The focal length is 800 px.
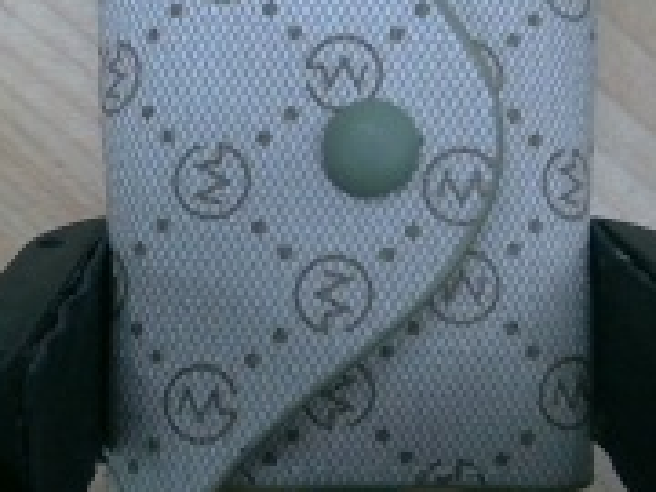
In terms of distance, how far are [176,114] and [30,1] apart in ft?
0.18

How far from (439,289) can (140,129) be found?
3.6cm

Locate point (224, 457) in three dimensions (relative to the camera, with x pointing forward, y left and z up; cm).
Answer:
(8.6, 1.1, -2.3)

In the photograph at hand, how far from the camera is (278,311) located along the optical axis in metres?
0.09

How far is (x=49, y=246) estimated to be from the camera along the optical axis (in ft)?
0.29

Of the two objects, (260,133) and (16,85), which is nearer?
(260,133)

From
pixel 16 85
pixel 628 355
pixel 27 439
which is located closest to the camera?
pixel 27 439

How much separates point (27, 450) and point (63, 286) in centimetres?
1.8

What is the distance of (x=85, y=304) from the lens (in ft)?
0.26

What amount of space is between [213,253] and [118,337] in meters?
0.01

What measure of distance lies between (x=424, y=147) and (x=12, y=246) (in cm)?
7.2

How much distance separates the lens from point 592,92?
0.09 metres

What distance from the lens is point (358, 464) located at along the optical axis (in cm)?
8.8

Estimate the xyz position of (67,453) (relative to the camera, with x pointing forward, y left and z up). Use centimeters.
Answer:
(7.6, 2.5, -2.0)

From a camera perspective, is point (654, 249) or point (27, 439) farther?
point (654, 249)

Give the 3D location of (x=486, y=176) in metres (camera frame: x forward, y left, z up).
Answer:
(0.084, -0.016, 0.007)

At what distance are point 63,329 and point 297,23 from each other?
0.04 m

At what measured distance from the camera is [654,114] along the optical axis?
13.0 centimetres

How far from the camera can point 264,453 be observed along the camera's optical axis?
0.09 metres

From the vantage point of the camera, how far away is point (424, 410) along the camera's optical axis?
88mm

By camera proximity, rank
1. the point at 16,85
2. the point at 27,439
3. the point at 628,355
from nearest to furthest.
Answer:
the point at 27,439
the point at 628,355
the point at 16,85

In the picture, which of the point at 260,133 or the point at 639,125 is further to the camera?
the point at 639,125

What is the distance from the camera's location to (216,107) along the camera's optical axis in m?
0.08
